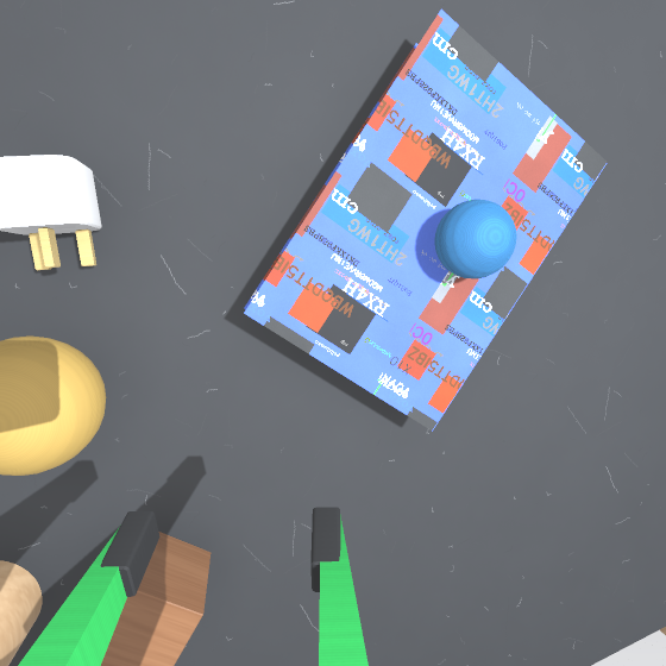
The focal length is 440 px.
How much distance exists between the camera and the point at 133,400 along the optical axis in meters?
0.259

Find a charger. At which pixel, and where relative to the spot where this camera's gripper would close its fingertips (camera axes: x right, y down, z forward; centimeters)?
[49, 205], offset (-10.1, -11.4, 7.2)

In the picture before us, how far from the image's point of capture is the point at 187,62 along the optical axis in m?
0.242

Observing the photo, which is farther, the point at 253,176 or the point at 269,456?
the point at 269,456

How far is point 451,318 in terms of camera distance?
25.3 centimetres

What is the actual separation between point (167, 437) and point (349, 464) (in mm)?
115

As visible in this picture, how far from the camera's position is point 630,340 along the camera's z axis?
32.0 cm

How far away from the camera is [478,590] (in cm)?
32.3

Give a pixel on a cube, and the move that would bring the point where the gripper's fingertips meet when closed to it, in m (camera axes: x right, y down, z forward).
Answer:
[162, 607], offset (-0.057, 0.082, 0.092)

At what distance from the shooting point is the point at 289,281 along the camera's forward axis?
0.232 m

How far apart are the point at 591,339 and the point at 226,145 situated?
274mm

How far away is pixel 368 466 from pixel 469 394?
0.275 feet

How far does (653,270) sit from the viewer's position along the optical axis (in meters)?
0.316

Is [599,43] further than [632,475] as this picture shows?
No

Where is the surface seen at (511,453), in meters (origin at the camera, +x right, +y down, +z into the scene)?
(0.126, 0.085, 0.313)

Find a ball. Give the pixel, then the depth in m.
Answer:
(45,403), 0.194 m

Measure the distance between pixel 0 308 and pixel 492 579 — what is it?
363 millimetres

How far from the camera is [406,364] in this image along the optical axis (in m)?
0.251

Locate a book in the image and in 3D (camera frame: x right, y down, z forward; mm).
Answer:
(389,213), at (30, -64, 238)

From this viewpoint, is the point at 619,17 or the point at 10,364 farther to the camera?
the point at 619,17

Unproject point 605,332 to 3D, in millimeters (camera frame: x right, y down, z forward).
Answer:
(194, 0, 315)
